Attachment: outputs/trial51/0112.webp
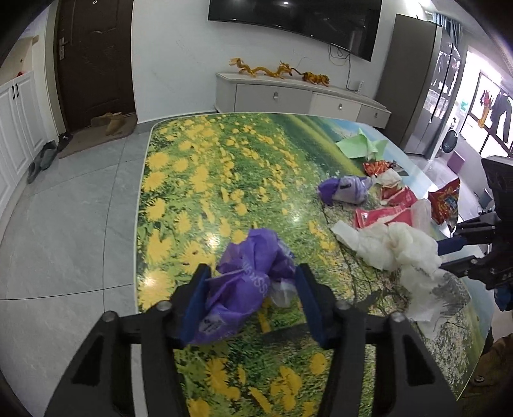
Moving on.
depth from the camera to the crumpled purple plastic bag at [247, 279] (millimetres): 97
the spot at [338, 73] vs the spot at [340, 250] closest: spot at [340, 250]
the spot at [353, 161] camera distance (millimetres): 295
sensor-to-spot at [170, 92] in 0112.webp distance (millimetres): 1098
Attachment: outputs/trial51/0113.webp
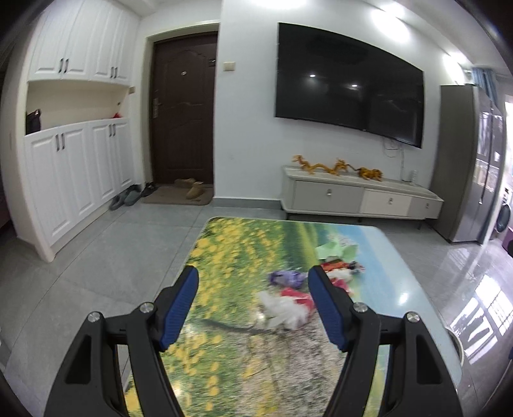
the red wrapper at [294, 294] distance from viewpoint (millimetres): 323
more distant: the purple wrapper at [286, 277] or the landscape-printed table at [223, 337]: purple wrapper
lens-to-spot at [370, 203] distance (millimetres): 1454
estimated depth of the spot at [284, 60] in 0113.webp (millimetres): 1163
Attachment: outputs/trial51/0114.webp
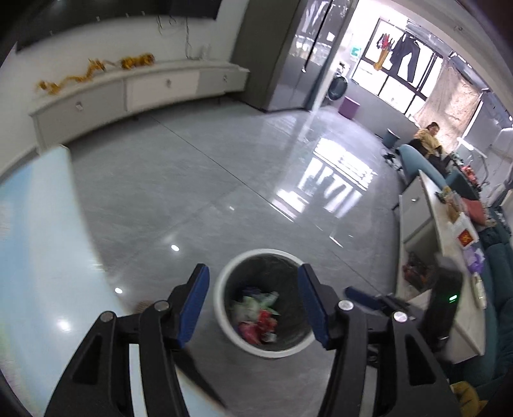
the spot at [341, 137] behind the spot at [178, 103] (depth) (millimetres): 556
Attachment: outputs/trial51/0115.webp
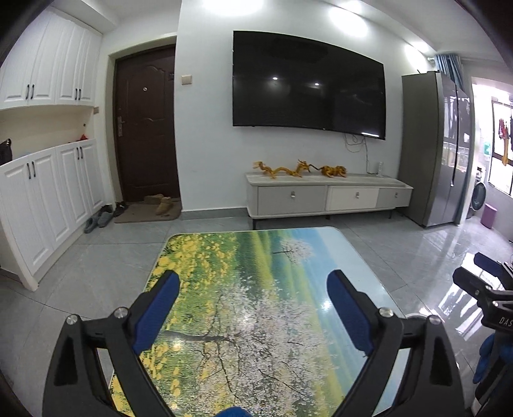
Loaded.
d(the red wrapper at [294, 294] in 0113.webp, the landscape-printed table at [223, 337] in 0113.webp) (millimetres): 140
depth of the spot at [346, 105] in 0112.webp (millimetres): 1375
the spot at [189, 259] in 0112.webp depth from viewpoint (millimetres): 150
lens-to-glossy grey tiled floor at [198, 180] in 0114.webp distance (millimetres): 932
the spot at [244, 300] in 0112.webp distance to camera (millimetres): 94
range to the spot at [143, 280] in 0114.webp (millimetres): 567
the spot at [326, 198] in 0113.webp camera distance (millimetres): 1433
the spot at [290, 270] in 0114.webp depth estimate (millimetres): 479
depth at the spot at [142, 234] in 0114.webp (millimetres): 671
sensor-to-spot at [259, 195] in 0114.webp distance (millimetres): 983
